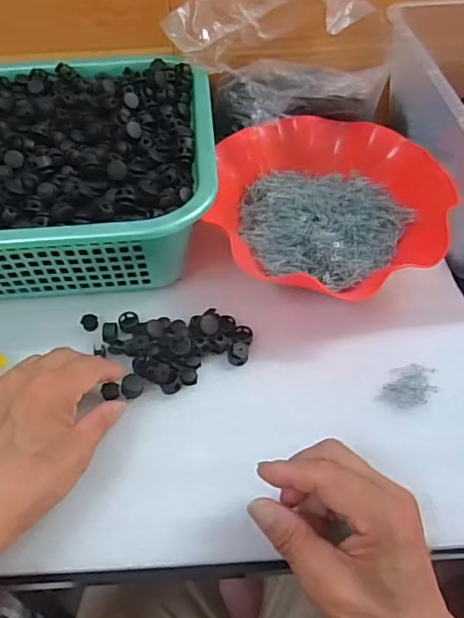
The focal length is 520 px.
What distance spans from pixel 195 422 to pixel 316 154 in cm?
30.7

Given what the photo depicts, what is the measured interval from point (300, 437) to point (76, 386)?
0.162 metres

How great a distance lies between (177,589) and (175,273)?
0.321 m

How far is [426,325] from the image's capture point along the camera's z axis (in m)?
0.436

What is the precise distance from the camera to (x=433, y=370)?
0.406 m

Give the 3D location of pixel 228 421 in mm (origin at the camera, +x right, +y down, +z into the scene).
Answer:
(-2, 84, 388)

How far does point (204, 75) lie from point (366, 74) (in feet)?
0.533

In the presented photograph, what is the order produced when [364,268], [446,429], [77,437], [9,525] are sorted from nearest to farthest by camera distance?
[9,525]
[77,437]
[446,429]
[364,268]

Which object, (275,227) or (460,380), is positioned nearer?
(460,380)

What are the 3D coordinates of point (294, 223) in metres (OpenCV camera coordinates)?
(0.059, -0.080, 0.485)

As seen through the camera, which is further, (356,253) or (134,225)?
(356,253)

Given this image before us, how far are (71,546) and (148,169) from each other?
0.964ft

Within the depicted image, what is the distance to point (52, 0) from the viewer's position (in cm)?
52.5

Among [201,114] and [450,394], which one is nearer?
[450,394]

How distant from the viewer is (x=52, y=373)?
0.320 meters

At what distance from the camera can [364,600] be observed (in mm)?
270

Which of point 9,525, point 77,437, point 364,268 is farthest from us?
point 364,268

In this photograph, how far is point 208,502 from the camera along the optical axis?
359 millimetres

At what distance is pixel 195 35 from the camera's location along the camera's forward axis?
0.523 metres

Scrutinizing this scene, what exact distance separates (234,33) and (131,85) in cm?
12.1

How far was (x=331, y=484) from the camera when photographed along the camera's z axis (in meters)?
0.290

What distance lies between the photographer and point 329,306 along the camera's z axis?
45.2cm

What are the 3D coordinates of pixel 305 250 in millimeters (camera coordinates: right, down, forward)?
(66, -53, 467)
